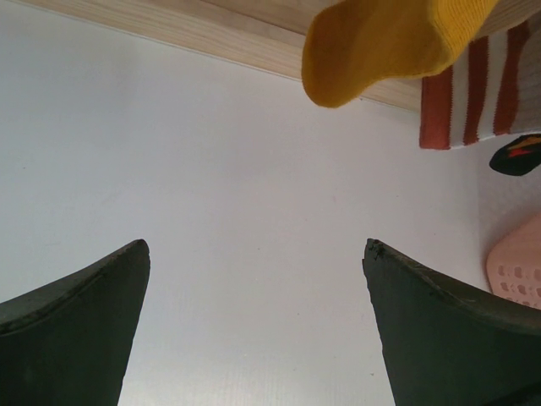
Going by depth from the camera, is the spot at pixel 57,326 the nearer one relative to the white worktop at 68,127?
yes

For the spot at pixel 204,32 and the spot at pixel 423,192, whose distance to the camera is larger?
the spot at pixel 423,192

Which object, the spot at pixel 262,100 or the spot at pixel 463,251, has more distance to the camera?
the spot at pixel 463,251

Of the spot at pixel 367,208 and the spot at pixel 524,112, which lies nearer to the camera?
the spot at pixel 524,112

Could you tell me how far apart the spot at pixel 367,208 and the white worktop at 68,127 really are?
31.7 centimetres

